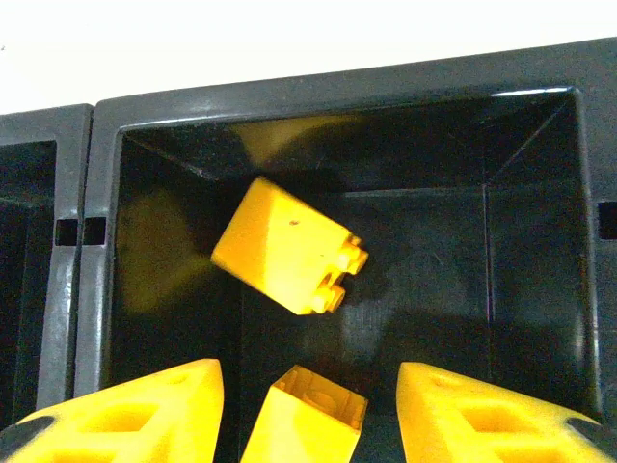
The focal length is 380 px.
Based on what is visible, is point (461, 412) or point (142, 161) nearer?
point (461, 412)

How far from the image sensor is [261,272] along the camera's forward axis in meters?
0.130

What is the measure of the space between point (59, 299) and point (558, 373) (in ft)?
0.387

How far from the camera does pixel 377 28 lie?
0.164 meters

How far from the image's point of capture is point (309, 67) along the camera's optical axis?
171 millimetres

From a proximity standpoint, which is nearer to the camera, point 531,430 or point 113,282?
point 531,430

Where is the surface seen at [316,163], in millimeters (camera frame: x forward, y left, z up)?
(120, -3, 23)

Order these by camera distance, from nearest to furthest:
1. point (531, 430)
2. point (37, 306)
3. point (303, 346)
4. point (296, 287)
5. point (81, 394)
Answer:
point (531, 430) < point (81, 394) < point (296, 287) < point (303, 346) < point (37, 306)

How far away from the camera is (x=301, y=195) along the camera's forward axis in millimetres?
160

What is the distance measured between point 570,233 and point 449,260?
7.1 cm

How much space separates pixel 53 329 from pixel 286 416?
0.072 m

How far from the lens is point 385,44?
16.3 centimetres

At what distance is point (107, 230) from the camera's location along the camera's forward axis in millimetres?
93

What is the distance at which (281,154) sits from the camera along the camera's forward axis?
11.2cm

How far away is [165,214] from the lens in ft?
0.369

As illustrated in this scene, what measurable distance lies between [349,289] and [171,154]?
84 millimetres

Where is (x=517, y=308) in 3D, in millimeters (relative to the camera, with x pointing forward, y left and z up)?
(110, -61, -22)
